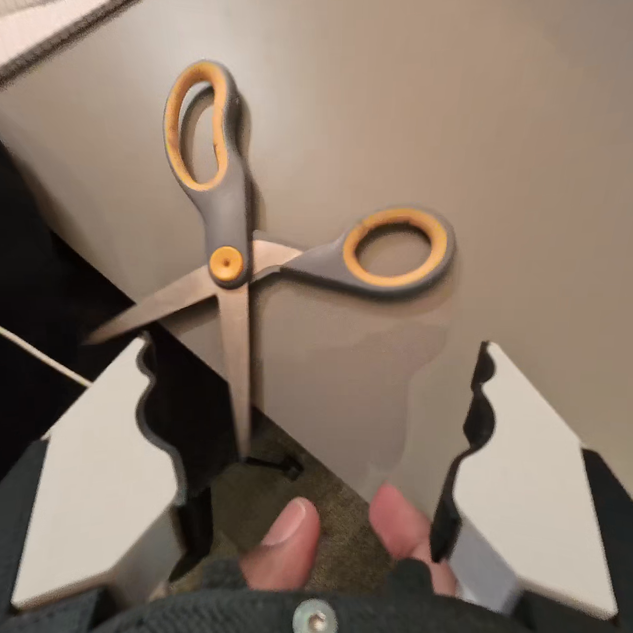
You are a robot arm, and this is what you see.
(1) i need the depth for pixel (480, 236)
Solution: about 180mm
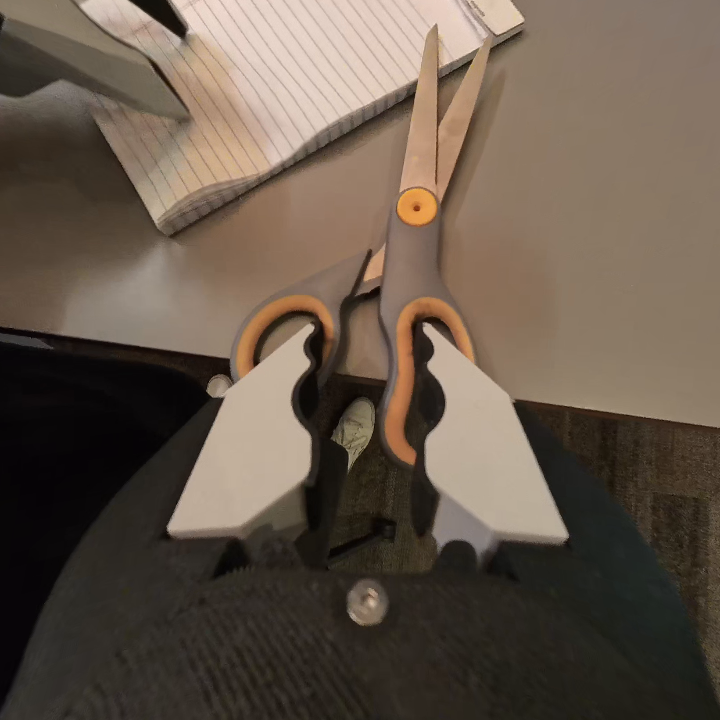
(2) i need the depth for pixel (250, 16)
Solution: about 175mm
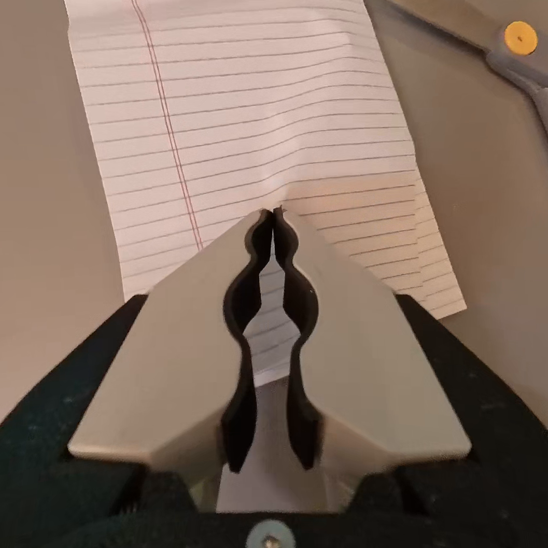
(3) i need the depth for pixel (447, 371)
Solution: about 78mm
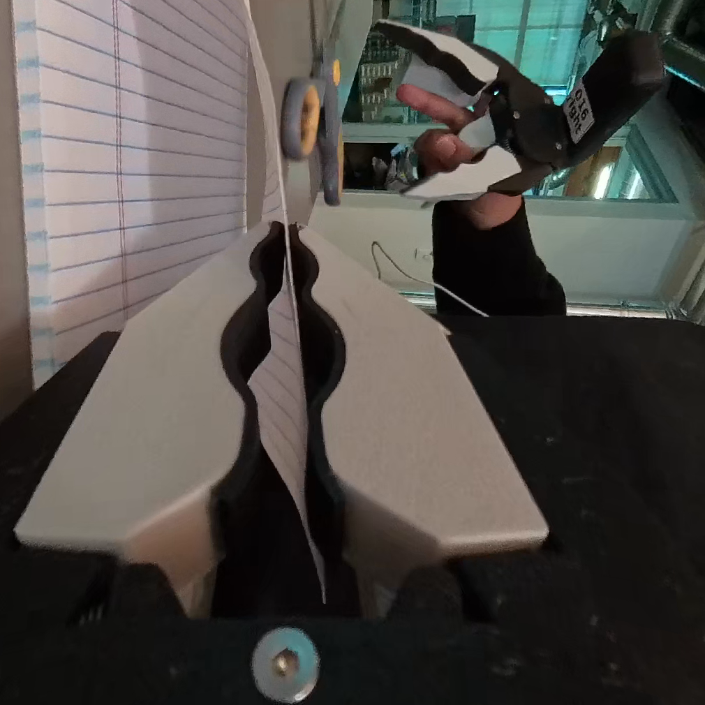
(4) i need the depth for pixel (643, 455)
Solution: about 267mm
